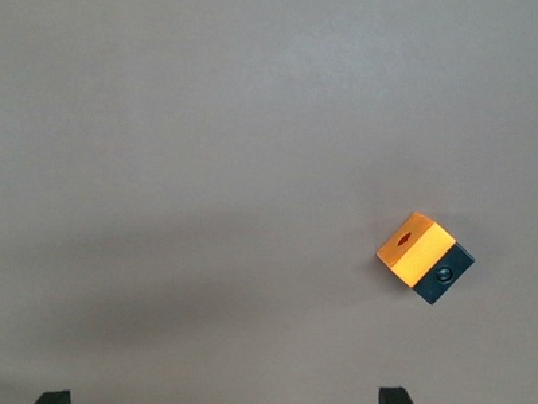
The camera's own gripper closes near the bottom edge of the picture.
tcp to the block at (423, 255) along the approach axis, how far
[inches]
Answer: 15.7 inches
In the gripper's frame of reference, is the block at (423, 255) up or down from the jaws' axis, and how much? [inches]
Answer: down: 1.5 inches
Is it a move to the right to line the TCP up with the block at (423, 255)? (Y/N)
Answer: Y
